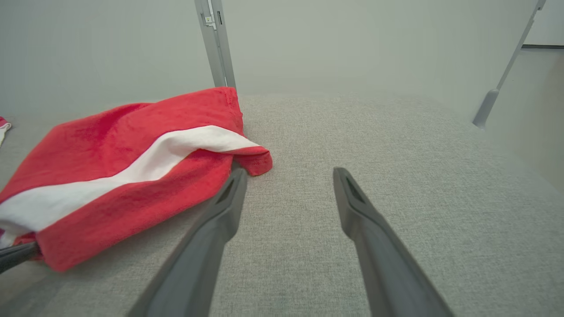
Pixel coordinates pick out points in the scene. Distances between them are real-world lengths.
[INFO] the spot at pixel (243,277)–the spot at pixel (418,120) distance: 33.7 cm.
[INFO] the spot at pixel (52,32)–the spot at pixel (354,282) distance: 105.7 cm.
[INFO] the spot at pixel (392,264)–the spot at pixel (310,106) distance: 35.0 cm.
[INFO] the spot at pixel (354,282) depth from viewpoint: 16.2 cm.
